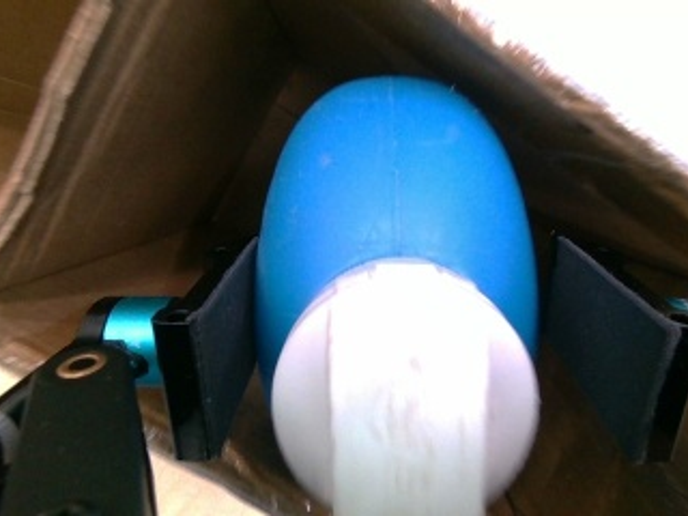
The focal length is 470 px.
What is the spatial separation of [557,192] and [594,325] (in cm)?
5.1

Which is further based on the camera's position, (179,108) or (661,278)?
(179,108)

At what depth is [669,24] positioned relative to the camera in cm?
21.5

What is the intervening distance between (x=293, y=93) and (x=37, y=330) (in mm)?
161

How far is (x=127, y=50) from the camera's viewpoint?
0.093 m

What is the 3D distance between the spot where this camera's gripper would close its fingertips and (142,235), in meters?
0.097

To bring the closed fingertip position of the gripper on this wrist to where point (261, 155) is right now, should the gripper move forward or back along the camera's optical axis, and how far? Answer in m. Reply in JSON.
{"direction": "forward", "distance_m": 0.120}

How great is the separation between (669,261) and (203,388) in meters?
0.106

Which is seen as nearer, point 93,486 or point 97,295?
point 93,486

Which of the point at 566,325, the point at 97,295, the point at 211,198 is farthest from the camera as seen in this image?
the point at 211,198

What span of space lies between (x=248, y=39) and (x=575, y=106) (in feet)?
0.357

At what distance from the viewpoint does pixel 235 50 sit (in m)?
0.145

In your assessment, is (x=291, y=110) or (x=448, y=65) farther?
(x=291, y=110)

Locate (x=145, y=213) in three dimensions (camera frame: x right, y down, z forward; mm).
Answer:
(-63, -14, 151)

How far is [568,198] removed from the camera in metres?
0.118

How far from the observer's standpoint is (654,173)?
0.264 ft

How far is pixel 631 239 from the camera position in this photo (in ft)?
0.340

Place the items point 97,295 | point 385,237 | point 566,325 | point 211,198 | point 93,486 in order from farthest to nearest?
point 211,198 > point 97,295 > point 566,325 > point 385,237 > point 93,486

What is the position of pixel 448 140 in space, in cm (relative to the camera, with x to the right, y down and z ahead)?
(1.8, -2.0, 7.9)

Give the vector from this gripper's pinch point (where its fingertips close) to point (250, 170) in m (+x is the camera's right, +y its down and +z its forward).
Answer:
(-0.061, -0.051, 0.121)

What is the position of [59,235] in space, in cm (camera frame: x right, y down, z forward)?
(-6.4, -0.5, 10.8)

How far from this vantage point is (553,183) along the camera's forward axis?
118 millimetres

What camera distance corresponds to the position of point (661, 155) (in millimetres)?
77

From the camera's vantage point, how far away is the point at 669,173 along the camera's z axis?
7.8 centimetres

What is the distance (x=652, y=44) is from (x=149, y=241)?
24.3 cm

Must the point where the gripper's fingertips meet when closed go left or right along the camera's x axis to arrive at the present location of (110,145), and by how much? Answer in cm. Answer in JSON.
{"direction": "left", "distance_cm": 6.7}
